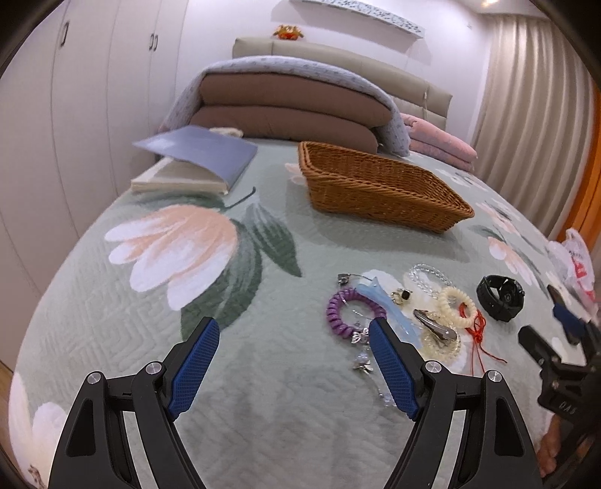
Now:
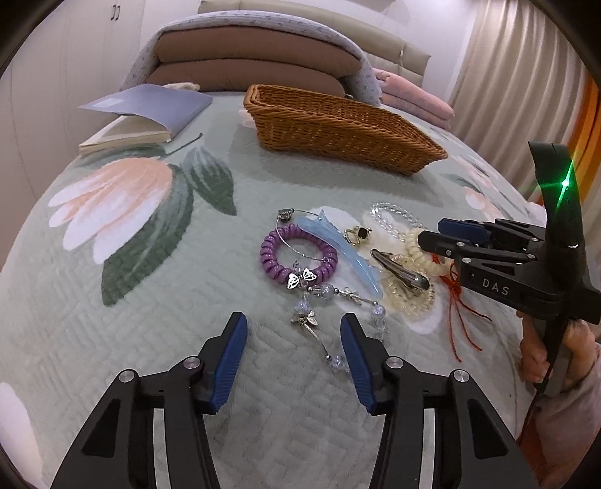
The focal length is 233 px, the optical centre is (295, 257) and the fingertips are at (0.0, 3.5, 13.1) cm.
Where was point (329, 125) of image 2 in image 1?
[376, 193]
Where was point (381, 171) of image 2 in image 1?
[416, 231]
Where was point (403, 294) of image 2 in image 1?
[436, 345]
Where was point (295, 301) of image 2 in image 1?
[356, 353]
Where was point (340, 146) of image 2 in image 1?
[382, 210]
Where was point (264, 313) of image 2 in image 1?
[332, 361]
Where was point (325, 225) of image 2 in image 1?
[378, 291]
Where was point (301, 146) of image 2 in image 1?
[349, 209]
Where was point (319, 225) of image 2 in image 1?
[373, 290]
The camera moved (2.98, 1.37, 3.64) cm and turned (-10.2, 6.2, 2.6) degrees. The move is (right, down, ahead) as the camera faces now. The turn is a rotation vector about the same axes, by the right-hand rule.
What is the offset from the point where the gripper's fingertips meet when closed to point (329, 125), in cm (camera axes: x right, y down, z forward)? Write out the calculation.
Same point in image 1: (376, 193)
Lens distortion: too large to triangulate
Depth: about 22.5 cm
Right of the camera: about 3.8 cm
Down from the camera: about -14.5 cm
From the fingertips = (right, down, depth) - fingertips = (3.8, -14.5, 22.5) - (0.0, 3.5, 13.1) = (3.8, -18.0, 9.4) cm
Between the fingers? no
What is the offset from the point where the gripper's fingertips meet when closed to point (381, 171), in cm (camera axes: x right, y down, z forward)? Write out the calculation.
Same point in image 1: (416, 231)
Lens distortion: too large to triangulate
Depth: about 29.8 cm
Right of the camera: about 12.1 cm
Down from the camera: about -12.2 cm
From the fingertips = (right, down, depth) - fingertips = (12.1, -12.2, 29.8) - (0.0, 3.5, 13.1) = (12.1, -15.7, 16.7) cm
Between the fingers? no
